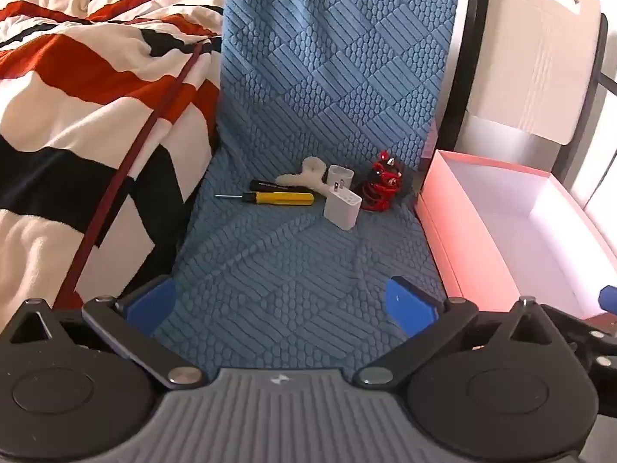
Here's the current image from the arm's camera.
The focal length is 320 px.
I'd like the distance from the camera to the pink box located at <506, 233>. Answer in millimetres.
525 millimetres

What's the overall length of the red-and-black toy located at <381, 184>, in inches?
3.9 inches

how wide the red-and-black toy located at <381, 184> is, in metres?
0.058 metres

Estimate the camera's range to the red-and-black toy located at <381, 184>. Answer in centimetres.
53.1 centimetres

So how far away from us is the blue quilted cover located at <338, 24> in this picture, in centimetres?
43.9 centimetres

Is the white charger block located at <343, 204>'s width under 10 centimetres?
yes

